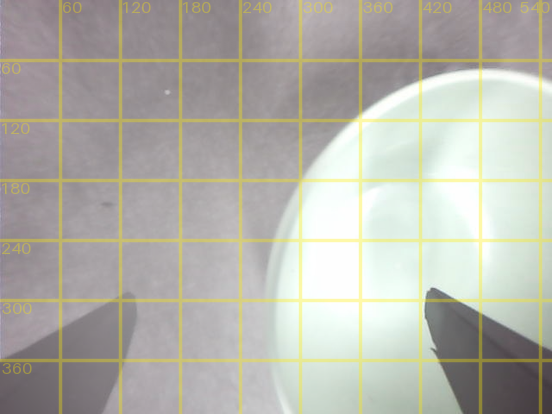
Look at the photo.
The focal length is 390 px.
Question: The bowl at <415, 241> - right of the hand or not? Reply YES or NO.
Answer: YES

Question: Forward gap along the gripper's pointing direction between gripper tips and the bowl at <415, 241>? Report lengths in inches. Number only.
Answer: 2.0

